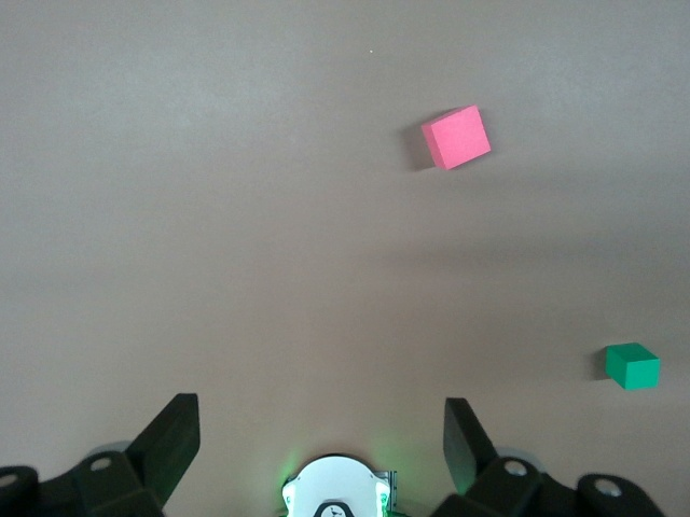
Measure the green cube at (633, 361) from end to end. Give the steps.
True span ≈ 7.3 cm
Opposite edges: (633, 343), (633, 389)
Apparent span = 389 - 343 = 46 px
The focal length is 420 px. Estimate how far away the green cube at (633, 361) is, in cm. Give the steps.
Distance = focal length × true span / apparent span = 420 × 7.3 / 46 = 66.7 cm
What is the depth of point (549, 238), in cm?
60.9
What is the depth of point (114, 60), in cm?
52.9
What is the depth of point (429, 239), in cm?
60.7
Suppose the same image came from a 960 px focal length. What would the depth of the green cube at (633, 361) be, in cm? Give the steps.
Distance = focal length × true span / apparent span = 960 × 7.3 / 46 = 152.3 cm
